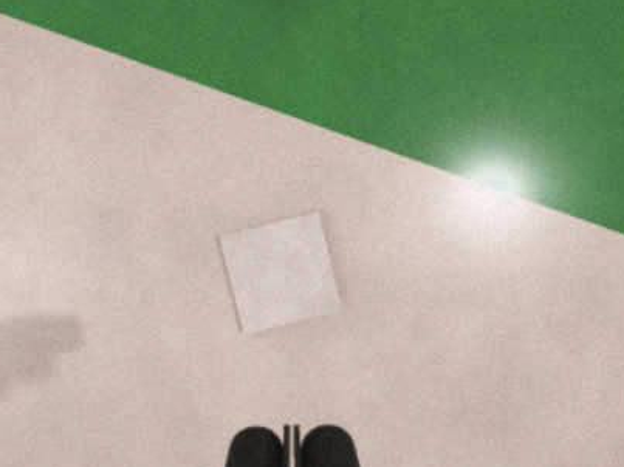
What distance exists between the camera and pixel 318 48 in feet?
1.138

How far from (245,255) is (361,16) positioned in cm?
16.9

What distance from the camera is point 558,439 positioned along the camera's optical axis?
1.200 ft

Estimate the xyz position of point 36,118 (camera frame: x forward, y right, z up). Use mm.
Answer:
(341, -175, 73)

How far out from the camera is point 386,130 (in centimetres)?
35.2

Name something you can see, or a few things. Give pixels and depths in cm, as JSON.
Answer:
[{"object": "tile", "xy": [281, 272], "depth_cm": 34.6}]

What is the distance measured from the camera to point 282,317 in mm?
348

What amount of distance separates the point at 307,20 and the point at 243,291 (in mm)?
177

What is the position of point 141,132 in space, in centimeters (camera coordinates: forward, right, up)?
(34.4, -10.9, 6.5)

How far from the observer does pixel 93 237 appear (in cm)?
34.7

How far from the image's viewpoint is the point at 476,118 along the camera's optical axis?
0.353 meters

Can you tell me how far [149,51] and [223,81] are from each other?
50 millimetres

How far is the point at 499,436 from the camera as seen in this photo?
1.195 feet

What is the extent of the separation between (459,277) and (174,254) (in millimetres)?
186

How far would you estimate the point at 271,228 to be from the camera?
34.4 centimetres
